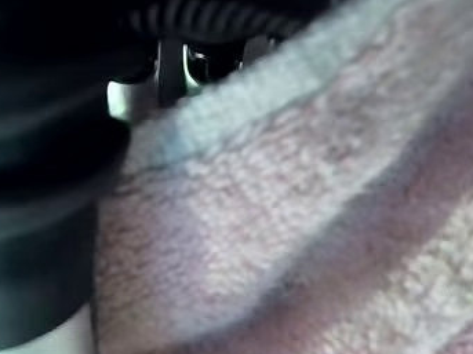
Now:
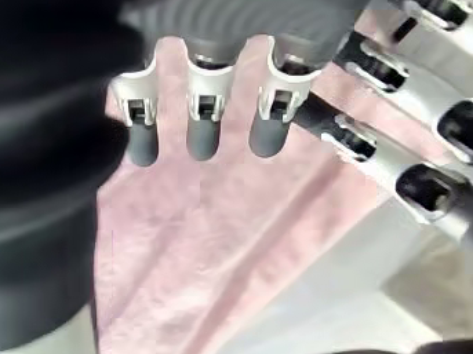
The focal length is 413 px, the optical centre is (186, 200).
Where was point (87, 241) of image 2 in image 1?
on the gripper
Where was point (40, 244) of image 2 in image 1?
on the gripper
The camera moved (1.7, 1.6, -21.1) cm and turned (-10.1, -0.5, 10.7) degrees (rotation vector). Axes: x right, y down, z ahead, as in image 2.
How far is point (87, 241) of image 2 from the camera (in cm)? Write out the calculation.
Same point in image 1: it moves with the camera, so can't triangulate
Depth ≈ 7.0 cm
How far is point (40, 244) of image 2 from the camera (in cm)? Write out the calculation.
Same point in image 1: it moves with the camera, so can't triangulate
Depth ≈ 6.2 cm
